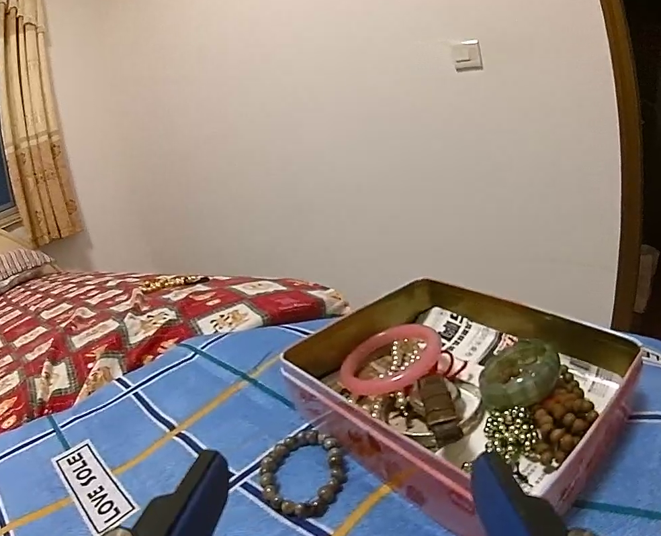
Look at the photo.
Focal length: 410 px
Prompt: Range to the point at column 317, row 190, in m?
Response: Estimated at 1.577 meters.

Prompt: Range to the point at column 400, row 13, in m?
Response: Estimated at 1.171 meters.

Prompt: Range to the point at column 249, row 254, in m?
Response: Estimated at 1.900 meters.

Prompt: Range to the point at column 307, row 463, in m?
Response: Estimated at 0.233 meters.

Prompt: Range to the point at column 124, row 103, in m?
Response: Estimated at 2.088 meters.

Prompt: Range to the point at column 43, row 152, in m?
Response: Estimated at 1.775 meters.

